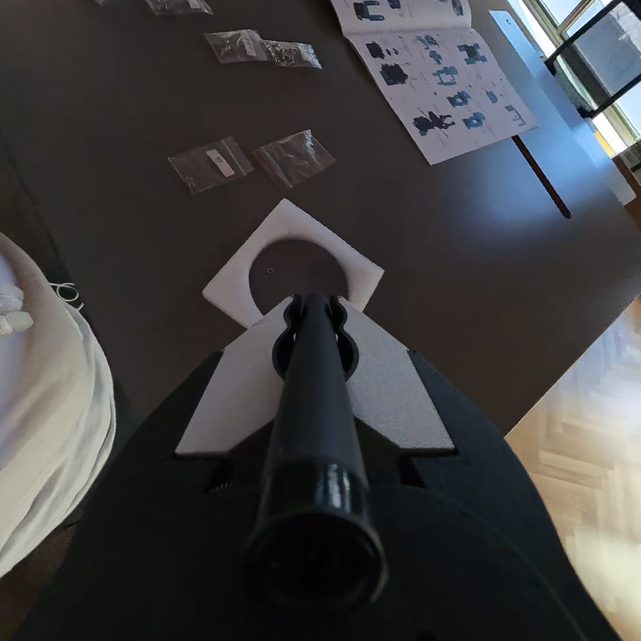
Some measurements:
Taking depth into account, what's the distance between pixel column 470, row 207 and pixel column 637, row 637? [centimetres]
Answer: 270.5 cm
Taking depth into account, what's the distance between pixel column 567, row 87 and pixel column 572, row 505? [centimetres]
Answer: 249.9 cm
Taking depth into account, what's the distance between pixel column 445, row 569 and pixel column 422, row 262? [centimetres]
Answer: 28.6 cm
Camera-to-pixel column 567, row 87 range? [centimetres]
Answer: 163.5 cm
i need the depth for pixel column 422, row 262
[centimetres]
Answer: 29.4 cm
